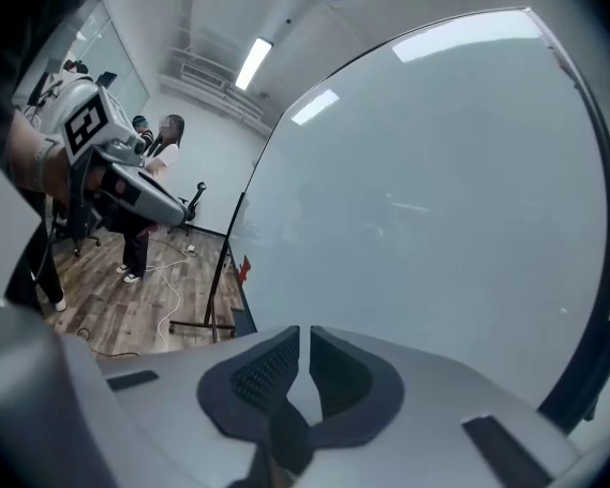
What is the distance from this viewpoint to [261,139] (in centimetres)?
353.9

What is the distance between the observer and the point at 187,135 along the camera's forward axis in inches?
103.10

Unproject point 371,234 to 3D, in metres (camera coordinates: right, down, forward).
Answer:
(0.083, -0.012, 0.194)

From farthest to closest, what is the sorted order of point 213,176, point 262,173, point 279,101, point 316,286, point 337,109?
point 213,176 > point 279,101 > point 262,173 > point 337,109 > point 316,286

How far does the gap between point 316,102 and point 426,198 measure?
596mm

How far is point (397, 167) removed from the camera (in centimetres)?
18.5

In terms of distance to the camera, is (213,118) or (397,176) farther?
(213,118)

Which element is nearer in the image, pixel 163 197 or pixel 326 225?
pixel 163 197

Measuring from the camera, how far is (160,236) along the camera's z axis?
2.304 metres

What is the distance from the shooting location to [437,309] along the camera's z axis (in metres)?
0.114

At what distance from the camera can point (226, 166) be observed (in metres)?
3.292

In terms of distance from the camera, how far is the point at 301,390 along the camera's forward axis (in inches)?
8.02

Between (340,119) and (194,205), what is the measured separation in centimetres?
357.7

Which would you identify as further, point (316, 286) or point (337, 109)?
point (337, 109)

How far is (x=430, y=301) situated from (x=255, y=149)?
4.338 metres

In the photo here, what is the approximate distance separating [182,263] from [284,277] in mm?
2344

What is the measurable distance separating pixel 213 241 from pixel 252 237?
10.349ft

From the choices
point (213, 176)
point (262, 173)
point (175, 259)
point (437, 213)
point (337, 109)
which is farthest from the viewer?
point (213, 176)

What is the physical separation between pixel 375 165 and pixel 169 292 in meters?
1.985

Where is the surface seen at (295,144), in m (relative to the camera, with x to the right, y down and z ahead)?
(-0.034, -0.346, 0.516)

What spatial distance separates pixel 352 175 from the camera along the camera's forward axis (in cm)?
25.0

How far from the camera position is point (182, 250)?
228.9 cm

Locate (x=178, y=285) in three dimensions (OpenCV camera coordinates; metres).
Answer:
(-1.423, 0.458, 1.522)
